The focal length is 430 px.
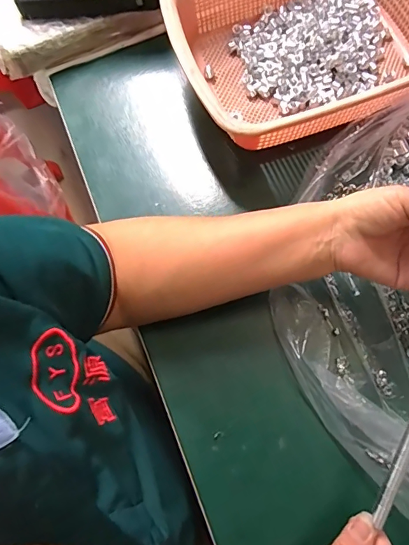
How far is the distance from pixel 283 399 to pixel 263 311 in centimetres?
8.3

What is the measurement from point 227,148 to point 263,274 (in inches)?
6.96

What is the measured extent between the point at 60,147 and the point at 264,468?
3.858ft

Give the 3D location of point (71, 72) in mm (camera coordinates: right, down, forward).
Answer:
(-152, -237, 516)

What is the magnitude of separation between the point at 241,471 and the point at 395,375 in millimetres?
166

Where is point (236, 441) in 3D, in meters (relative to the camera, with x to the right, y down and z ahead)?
(0.032, 0.152, 0.392)

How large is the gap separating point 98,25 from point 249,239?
32.6cm

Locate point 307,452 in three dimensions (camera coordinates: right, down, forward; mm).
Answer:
(95, 161, 381)

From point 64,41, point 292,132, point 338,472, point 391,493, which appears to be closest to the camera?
point 391,493

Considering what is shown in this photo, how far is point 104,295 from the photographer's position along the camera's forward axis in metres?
0.343

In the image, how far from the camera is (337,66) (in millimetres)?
464

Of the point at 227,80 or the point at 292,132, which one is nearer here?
the point at 292,132

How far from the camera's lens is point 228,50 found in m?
0.493

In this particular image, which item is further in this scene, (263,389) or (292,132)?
(292,132)

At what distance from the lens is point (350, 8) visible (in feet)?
1.576

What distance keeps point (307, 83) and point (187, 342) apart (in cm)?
31.6

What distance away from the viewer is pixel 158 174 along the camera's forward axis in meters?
0.467

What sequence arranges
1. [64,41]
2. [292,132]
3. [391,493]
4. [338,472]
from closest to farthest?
[391,493]
[338,472]
[292,132]
[64,41]

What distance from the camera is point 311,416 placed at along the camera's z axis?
38.8 cm

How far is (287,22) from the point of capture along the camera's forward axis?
19.06 inches

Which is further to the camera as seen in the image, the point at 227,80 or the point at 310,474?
the point at 227,80

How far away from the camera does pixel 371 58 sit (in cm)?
46.9

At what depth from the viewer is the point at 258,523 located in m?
0.366
